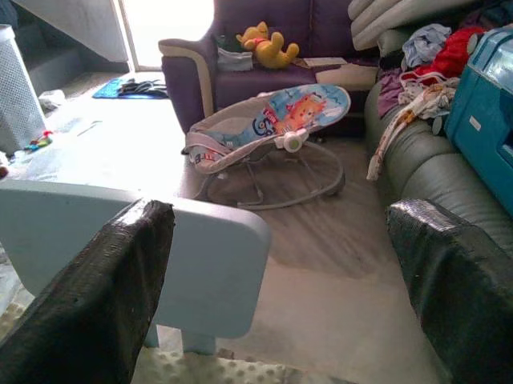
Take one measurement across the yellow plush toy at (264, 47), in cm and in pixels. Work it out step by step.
True span: about 14.3 cm
Endpoints: (257, 59), (275, 32)
Apparent span = sqrt((275 - 257)^2 + (59 - 32)^2) = 32 px
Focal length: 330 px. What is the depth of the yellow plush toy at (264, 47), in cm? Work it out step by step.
Distance from the camera = focal length * true span / apparent span = 330 * 14.3 / 32 = 147.5 cm
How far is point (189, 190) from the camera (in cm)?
138.8
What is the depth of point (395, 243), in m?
0.100
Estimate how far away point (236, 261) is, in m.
0.366
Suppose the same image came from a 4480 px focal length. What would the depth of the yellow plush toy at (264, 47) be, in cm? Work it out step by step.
Distance from the camera = focal length * true span / apparent span = 4480 * 14.3 / 32 = 2002.0 cm
